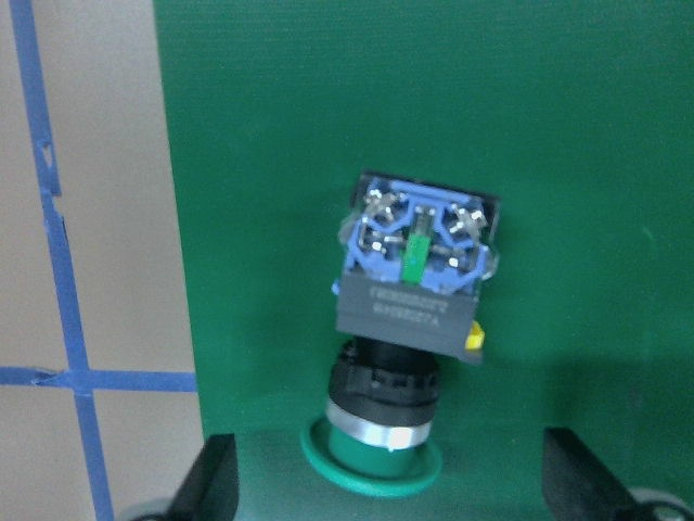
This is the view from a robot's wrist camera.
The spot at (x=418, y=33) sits 133 millimeters from the camera.
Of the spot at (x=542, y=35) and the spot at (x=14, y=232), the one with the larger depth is the spot at (x=14, y=232).
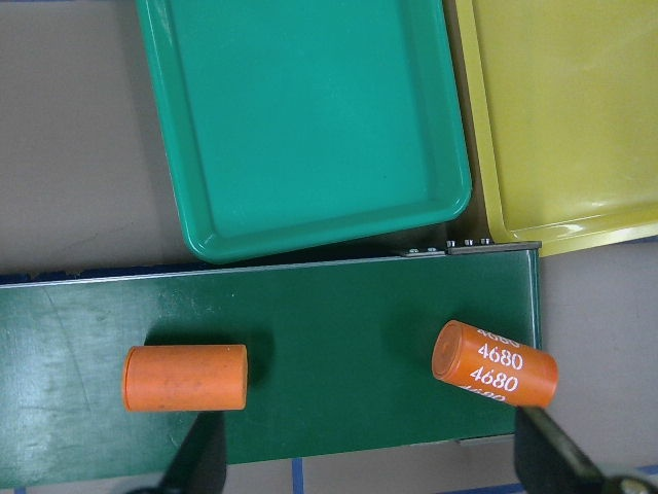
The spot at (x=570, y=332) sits 465 millimeters from the camera.
